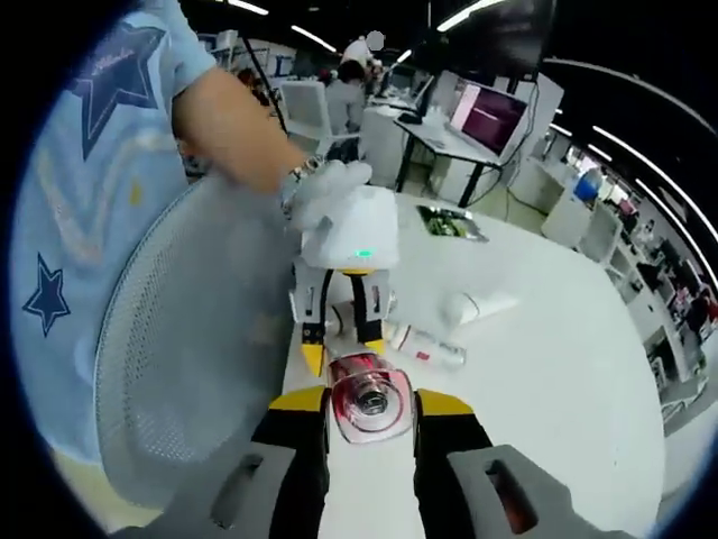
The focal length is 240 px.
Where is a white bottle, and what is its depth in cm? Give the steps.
Location: (415, 343)
Edge pixels: (418, 359), (428, 334)
Apparent size = sqrt((428 - 418)^2 + (359 - 334)^2) = 27 px
Physical size: about 3.2 cm
Distance from the camera = focal length * physical size / apparent size = 240 * 3.2 / 27 = 28.4 cm
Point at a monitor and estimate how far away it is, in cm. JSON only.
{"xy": [487, 115], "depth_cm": 59.4}
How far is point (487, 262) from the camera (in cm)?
45.5
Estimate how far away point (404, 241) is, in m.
0.431
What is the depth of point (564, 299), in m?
0.453
